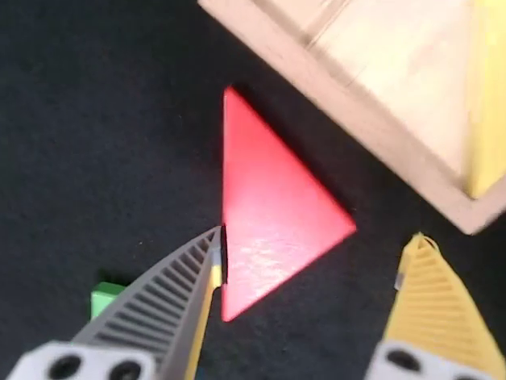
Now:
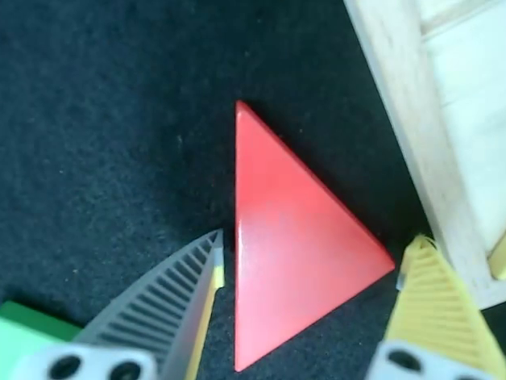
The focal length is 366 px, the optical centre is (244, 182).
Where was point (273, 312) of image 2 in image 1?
[293, 245]
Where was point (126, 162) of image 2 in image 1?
[148, 147]
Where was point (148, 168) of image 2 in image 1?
[164, 148]
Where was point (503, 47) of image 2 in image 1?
out of view
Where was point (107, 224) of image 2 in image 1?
[148, 201]
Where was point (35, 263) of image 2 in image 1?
[107, 246]
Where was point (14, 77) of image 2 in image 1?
[63, 106]
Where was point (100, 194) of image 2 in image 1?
[137, 178]
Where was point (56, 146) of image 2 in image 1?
[100, 148]
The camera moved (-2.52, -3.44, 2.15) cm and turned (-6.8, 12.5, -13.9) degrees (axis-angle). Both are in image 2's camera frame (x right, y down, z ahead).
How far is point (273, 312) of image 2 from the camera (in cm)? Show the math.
Match in image 1: (293, 245)
Lens distortion: small
Corrected for the turn = (293, 245) rotated by (6.8, -12.5, 13.9) degrees = (202, 201)
Parallax in y = 201 - 312 = -111 px
Pixels from centre = 201 - 182 = 19 px
Depth = (focal length * move down - pixels from centre * move ahead) / parallax = (366 * (-3.44) - 19 * 2.15) / (-111) = (-1259.04 - 40.85) / (-111) = -1299.89 / (-111) = 11.7 cm
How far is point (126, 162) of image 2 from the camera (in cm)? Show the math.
Match in image 1: (148, 147)
Lens distortion: small
Corrected for the turn = (148, 147) rotated by (6.8, -12.5, 13.9) degrees = (72, 63)
Parallax in y = 63 - 162 = -99 px
Pixels from centre = 63 - 182 = -119 px
Depth = (focal length * move down - pixels from centre * move ahead) / parallax = (366 * (-3.44) - (-119) * 2.15) / (-99) = (-1259.04 - (-255.85)) / (-99) = -1003.19 / (-99) = 10.1 cm
